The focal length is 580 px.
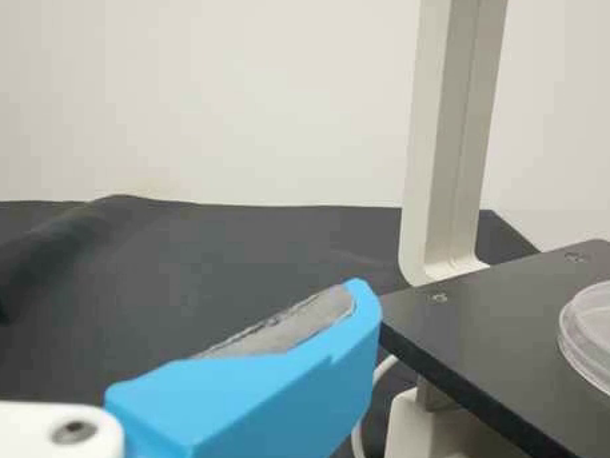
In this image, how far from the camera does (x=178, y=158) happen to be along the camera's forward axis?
1.00 meters

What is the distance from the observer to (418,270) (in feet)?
1.08

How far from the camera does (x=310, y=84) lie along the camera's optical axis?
943mm

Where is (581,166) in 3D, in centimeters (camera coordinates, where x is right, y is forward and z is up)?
(42.8, 92.2, 9.8)

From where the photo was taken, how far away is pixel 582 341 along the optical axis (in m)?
0.22

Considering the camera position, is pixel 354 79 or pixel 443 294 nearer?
pixel 443 294

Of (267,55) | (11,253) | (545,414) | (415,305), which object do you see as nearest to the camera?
(545,414)

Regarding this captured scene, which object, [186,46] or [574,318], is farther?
[186,46]

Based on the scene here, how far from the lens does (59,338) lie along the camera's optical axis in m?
0.59

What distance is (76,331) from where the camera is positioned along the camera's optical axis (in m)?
0.60

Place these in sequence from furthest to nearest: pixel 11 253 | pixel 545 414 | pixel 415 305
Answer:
pixel 11 253, pixel 415 305, pixel 545 414

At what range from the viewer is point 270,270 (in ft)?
2.47

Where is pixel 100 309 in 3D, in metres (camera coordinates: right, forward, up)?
(-0.228, 0.645, -0.089)

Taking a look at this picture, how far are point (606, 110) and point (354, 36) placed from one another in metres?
0.39

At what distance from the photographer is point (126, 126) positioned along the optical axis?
0.99 metres

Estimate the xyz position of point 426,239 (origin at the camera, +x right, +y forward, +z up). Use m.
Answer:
(0.066, 0.319, -0.006)

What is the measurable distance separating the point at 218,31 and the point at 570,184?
609 millimetres

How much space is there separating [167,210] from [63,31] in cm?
33.7

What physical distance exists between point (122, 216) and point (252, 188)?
22.6 cm

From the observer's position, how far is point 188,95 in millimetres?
966

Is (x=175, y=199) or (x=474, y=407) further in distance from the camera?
(x=175, y=199)

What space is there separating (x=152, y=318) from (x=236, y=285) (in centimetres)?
11.7

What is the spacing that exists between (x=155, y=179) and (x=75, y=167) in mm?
146
